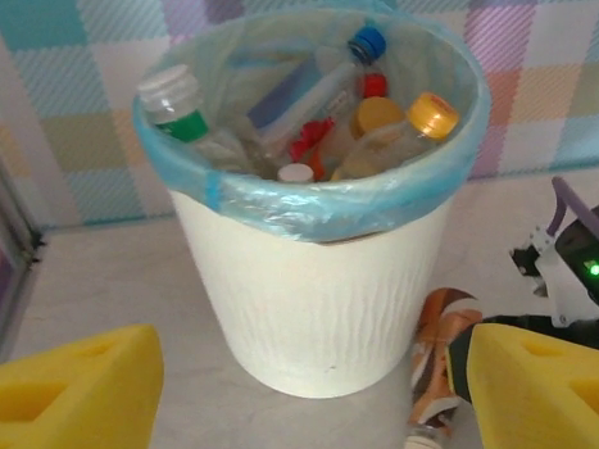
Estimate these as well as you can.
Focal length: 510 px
Q1. Is the brown bottle at (436, 364)'s center x pixel coordinate less than the bottles at (331, 121)'s? Return JSON.
A1. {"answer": "no"}

Q2. On which side of the brown bottle at (436, 364), right or left as the camera sees it, should a brace go so it doesn't tip when the gripper pushes it sideways? Return JSON.
A2. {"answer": "right"}

